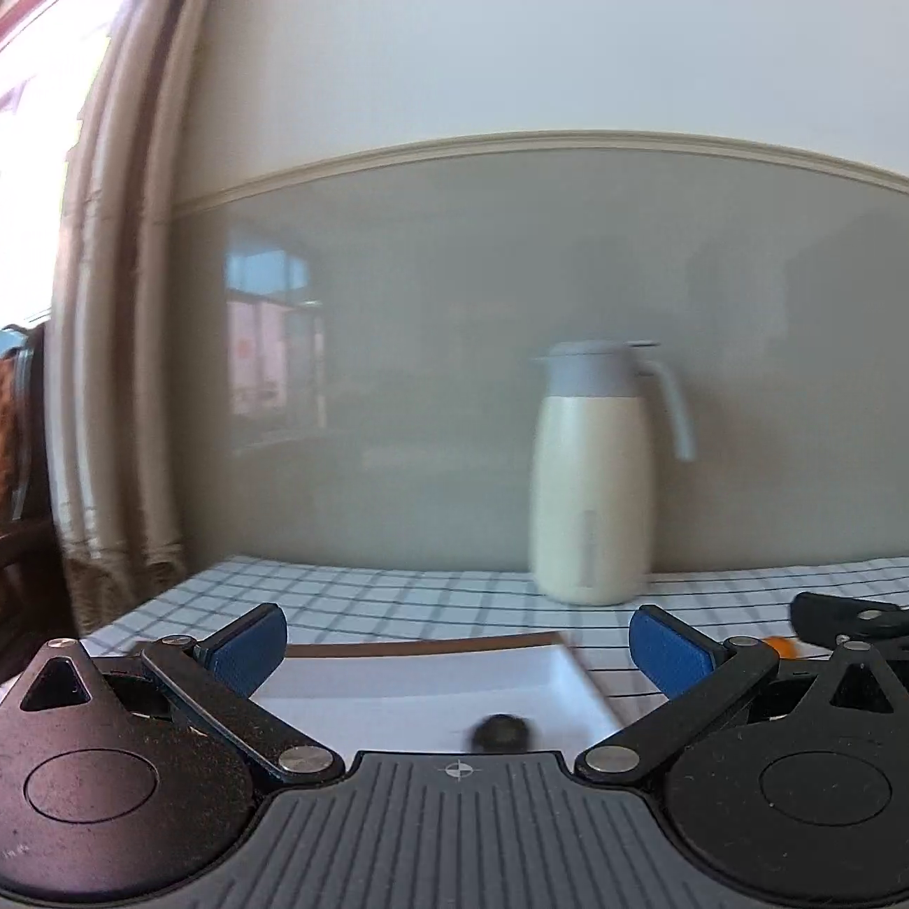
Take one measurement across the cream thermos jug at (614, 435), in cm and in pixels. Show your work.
Physical size ≈ 27.1 cm
Edge pixels: (602, 604), (622, 342)
Apparent size = √((622 − 602)² + (604 − 342)²) = 263 px
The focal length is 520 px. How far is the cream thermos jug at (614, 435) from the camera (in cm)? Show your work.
Distance = focal length × physical size / apparent size = 520 × 27.1 / 263 = 53.6 cm
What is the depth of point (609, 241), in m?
0.581
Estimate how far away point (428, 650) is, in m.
0.367
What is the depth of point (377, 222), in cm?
62.8
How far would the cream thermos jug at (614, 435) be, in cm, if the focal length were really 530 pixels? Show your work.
Distance = focal length × physical size / apparent size = 530 × 27.1 / 263 = 54.6 cm
